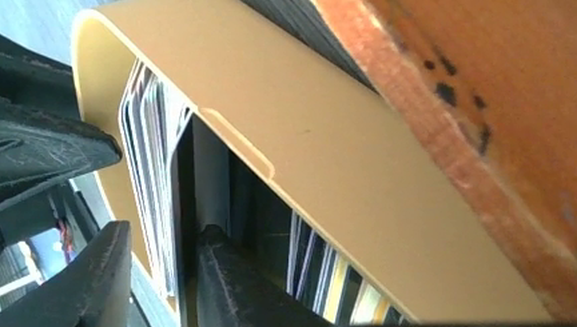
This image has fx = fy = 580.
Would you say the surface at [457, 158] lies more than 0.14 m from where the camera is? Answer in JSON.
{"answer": false}

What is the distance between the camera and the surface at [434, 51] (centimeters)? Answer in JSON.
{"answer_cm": 6.6}

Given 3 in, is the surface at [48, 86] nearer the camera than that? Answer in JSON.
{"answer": false}

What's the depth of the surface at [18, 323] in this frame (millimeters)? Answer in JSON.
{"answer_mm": 74}

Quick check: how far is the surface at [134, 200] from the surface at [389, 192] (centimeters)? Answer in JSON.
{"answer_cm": 12.9}

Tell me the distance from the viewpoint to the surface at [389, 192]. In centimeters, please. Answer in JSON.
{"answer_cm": 10.8}

